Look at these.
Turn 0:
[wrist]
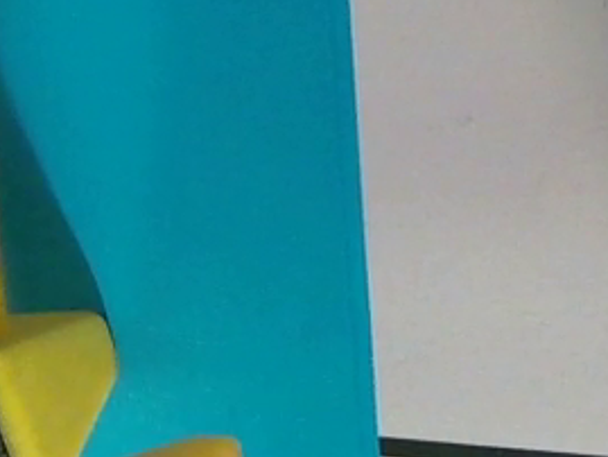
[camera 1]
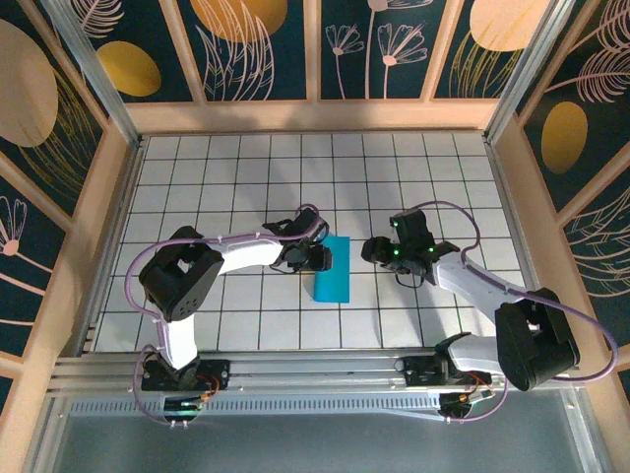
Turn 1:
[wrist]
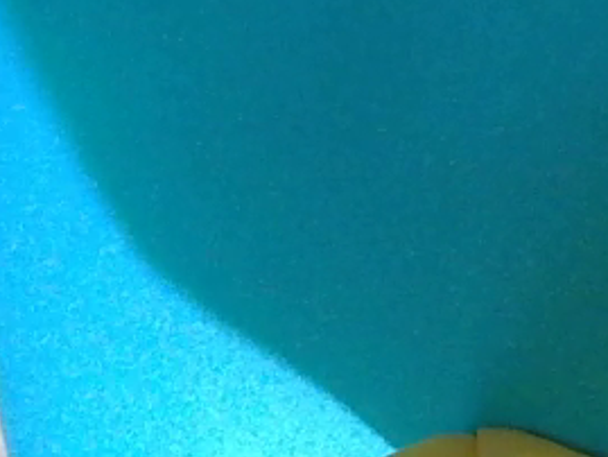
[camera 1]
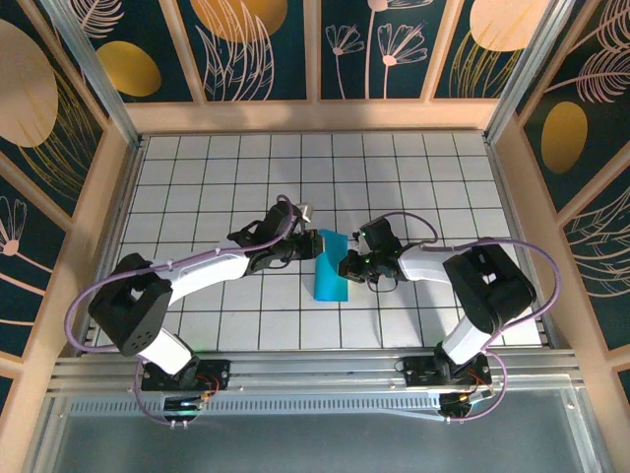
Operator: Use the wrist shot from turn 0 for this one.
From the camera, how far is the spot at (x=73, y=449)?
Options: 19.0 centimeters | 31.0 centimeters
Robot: 19.0 centimeters
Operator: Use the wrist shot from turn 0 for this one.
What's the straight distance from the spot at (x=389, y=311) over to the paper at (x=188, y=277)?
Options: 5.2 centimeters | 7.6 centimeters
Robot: 5.2 centimeters
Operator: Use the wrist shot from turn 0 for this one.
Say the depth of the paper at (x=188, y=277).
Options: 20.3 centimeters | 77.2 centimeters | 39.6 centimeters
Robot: 20.3 centimeters
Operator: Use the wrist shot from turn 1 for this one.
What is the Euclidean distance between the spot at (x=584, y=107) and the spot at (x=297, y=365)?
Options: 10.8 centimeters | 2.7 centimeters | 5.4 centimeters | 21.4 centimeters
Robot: 5.4 centimeters
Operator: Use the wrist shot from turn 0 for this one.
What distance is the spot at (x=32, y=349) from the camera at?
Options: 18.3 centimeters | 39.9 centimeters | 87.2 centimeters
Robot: 18.3 centimeters
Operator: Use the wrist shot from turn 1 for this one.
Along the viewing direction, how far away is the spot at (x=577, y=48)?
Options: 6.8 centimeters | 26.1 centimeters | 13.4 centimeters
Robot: 6.8 centimeters
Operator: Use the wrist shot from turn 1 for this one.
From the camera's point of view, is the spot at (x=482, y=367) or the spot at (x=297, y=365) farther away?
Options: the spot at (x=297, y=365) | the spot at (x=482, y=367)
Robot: the spot at (x=297, y=365)
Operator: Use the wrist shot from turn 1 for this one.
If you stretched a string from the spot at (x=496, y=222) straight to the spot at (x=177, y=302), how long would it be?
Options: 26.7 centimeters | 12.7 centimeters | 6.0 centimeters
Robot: 6.0 centimeters
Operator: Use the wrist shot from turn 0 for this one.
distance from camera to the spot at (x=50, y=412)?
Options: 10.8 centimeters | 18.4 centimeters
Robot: 18.4 centimeters
